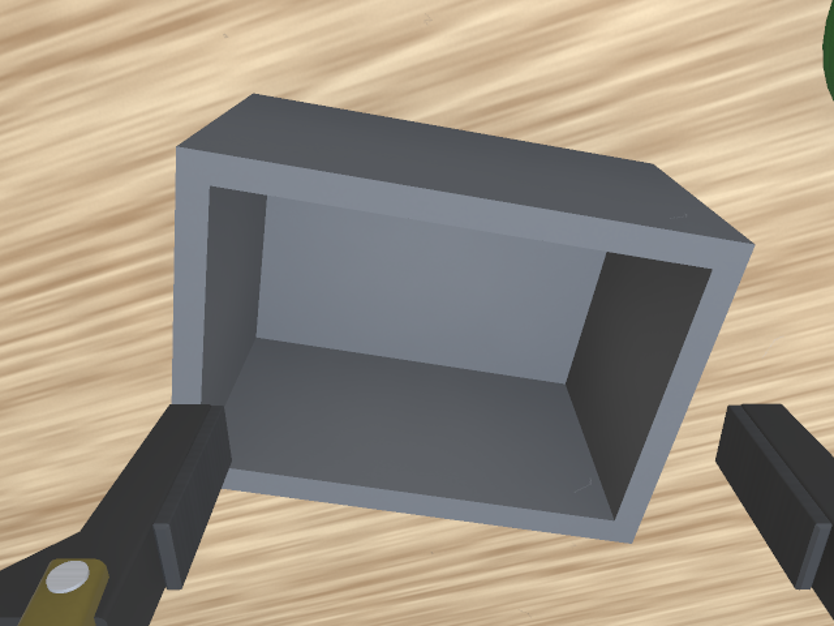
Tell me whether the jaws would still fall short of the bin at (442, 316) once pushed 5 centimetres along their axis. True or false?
true
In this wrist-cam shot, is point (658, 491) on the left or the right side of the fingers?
right
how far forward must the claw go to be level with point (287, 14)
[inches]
3.3
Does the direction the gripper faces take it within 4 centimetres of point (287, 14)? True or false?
false
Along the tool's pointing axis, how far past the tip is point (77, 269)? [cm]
8.5
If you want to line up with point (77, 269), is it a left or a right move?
left
